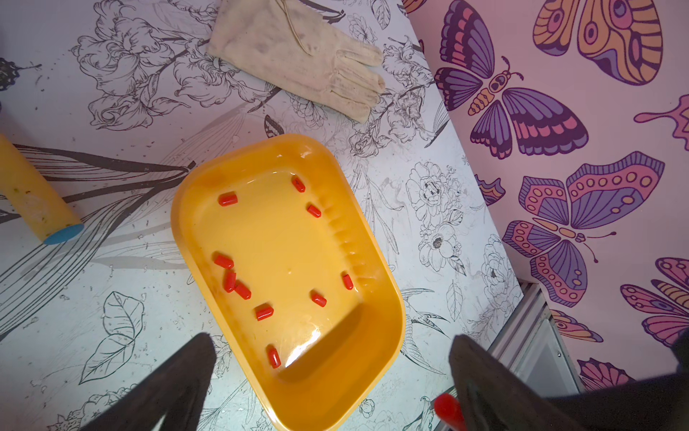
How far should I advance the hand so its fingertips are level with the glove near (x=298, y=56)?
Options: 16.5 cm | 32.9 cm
32.9 cm
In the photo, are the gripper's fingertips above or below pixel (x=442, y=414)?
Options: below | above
above
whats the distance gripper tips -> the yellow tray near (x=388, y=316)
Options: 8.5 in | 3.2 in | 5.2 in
8.5 in
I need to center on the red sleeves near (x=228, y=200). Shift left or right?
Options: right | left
left
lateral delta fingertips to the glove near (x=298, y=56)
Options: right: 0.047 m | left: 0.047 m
left: 0.047 m
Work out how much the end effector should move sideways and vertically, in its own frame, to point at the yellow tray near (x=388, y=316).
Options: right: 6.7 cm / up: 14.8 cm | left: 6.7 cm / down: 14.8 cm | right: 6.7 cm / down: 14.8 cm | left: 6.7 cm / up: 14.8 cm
right: 6.7 cm / down: 14.8 cm
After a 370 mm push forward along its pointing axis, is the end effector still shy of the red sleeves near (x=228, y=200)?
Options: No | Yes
No
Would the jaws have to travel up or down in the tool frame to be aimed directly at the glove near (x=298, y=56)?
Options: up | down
up
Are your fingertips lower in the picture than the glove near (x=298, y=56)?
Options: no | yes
yes
